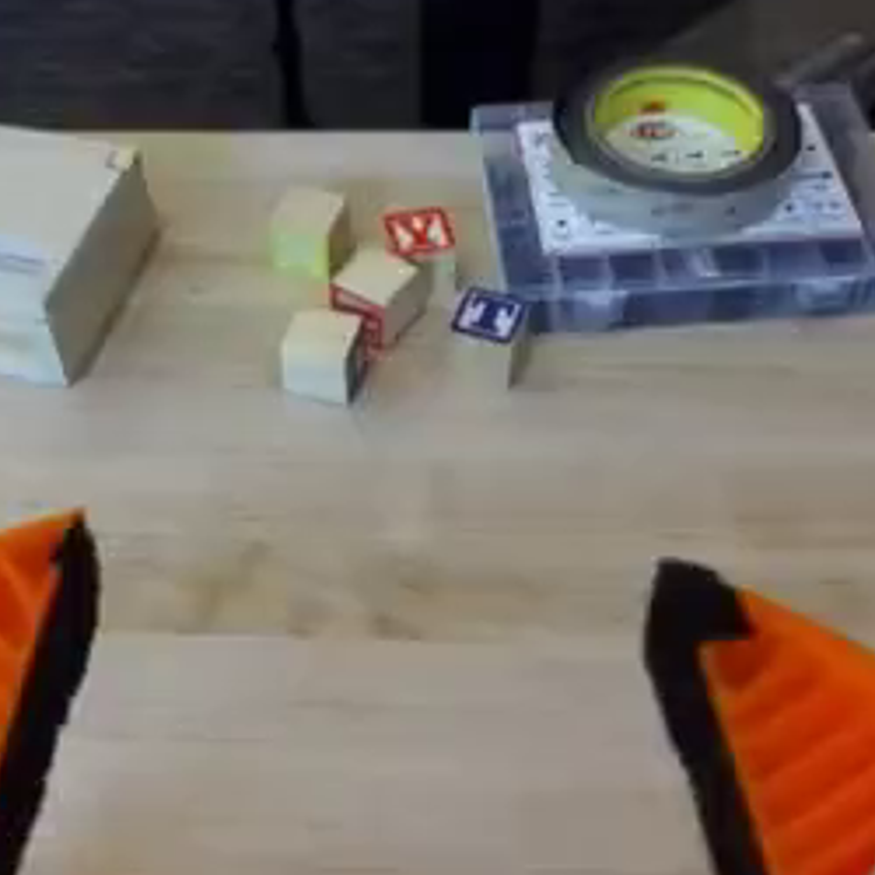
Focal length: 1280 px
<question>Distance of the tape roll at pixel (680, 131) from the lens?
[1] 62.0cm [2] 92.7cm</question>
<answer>1</answer>
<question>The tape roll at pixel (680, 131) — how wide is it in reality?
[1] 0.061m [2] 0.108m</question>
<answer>2</answer>
